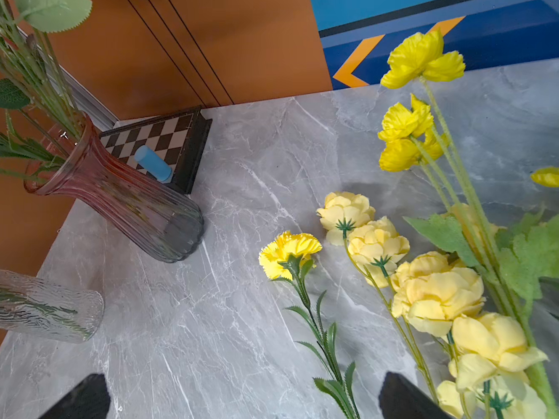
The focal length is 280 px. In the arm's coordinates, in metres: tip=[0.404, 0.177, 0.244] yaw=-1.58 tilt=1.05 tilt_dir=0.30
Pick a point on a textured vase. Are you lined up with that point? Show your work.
Textured vase: at (150, 211)
Where the gripper would land if it went straight down: (353, 396)
Offset right in the picture ≈ -0.206 m
Offset up in the picture ≈ 0.194 m
Picture right, in the arm's axes = (cos(yaw), sin(yaw)) = (cos(-1.58), sin(-1.58)) = (-0.009, -1.000)
Picture up, in the arm's axes = (-sin(yaw), cos(yaw)) = (1.000, -0.009)
Move = offset right × picture right + offset up × picture up = -0.206 × (-0.009, -1.000) + 0.194 × (1.000, -0.009) = (0.196, 0.204) m
Goal = tip + move = (0.404, 0.177) + (0.196, 0.204) = (0.600, 0.381) m
Distance to move = √(0.196² + 0.204²) = 0.283 m
Lined up (within 0.02 m)? 0.283 ≥ 0.02, so no
